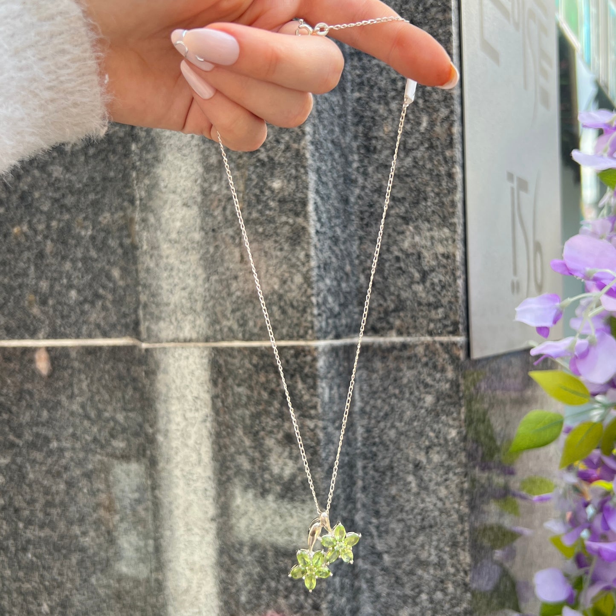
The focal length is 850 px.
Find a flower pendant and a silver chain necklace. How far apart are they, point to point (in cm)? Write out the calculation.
Flower pendant: pixel (326, 555), depth ≈ 30.4 cm
Silver chain necklace: pixel (334, 534), depth ≈ 30.8 cm
Offset in the image plane ≈ 0.7 cm
Depth offset = 30.8 - 30.4 = 0.4 cm
Total distance = √(offset in the image plane² + depth offset²) = √(0.7² + 0.4²) = 0.8 cm
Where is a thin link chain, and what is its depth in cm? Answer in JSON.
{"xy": [365, 305], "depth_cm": 35.5}
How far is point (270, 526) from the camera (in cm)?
34.9
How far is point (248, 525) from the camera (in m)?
0.352
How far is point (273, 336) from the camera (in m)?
0.342
